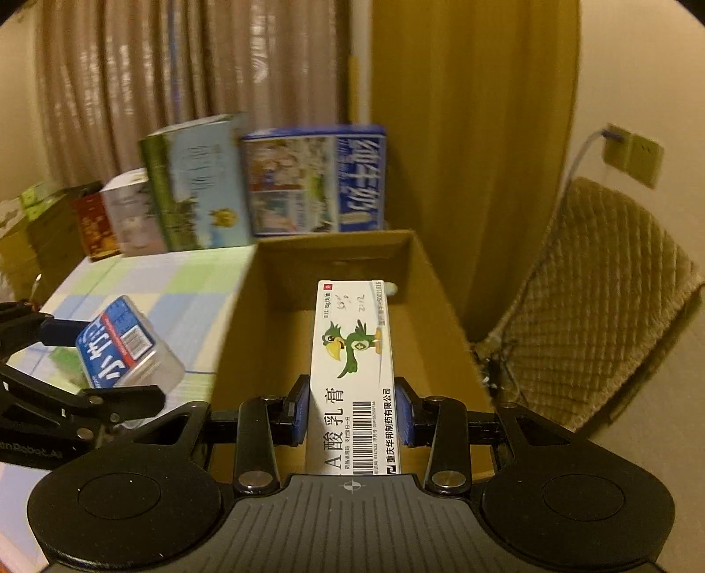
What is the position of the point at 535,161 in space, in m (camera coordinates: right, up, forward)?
(0.448, 0.350, 0.661)

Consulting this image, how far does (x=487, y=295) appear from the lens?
36.02 inches

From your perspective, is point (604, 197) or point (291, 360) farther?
point (604, 197)

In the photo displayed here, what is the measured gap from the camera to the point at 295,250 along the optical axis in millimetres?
434

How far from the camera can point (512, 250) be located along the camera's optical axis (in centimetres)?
82.3

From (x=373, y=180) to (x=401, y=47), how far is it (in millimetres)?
296

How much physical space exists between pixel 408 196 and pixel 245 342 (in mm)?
535

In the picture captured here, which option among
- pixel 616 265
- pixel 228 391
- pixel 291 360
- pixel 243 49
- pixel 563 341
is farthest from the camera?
pixel 243 49

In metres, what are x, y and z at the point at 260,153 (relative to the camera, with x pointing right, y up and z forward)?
(-0.173, 0.291, 0.572)

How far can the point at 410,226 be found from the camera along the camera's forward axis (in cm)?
76.7

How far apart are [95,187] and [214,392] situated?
1693 mm

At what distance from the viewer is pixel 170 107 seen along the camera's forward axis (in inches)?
45.43

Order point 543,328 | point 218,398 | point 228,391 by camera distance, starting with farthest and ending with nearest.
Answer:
1. point 543,328
2. point 228,391
3. point 218,398

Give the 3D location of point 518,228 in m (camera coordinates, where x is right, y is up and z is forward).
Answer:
(0.444, 0.201, 0.781)

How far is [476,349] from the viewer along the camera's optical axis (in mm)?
824

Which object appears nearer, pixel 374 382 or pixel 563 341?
pixel 374 382

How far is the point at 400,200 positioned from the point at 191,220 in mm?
461

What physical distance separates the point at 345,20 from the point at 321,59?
21.1 cm

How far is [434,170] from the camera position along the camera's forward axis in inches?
26.81

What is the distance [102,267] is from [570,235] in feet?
3.53

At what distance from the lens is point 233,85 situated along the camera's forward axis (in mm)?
1175

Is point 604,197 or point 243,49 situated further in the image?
point 243,49

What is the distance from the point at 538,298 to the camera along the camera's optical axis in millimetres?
717
